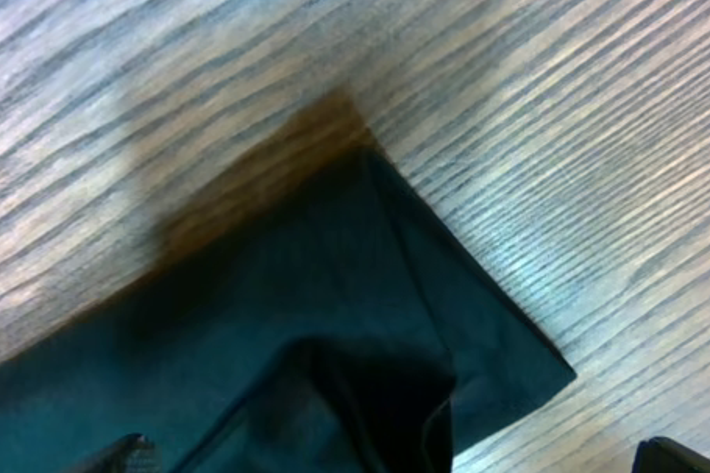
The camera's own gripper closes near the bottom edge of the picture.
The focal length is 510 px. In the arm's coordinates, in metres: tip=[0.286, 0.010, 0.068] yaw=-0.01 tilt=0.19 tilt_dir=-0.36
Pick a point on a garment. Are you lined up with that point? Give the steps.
Garment: pixel (325, 355)
Where the gripper would land: (356, 286)
Gap right in the picture ≈ -0.011 m
Gap up in the picture ≈ -0.027 m
Picture right, in the arm's axes = (cos(yaw), sin(yaw)) = (cos(-0.01), sin(-0.01)) = (1.000, -0.010)
Picture up, in the arm's axes = (-sin(yaw), cos(yaw)) = (0.010, 1.000)
Move = gap right × picture right + gap up × picture up = -0.011 × (1.000, -0.010) + (-0.027) × (0.010, 1.000) = (-0.011, -0.027) m
Target = tip + move = (0.286, 0.010) + (-0.011, -0.027) = (0.275, -0.017) m
Distance to move = √((-0.011)² + (-0.027)²) = 0.029 m
Lined up (within 0.02 m)? 0.029 ≥ 0.02, so no
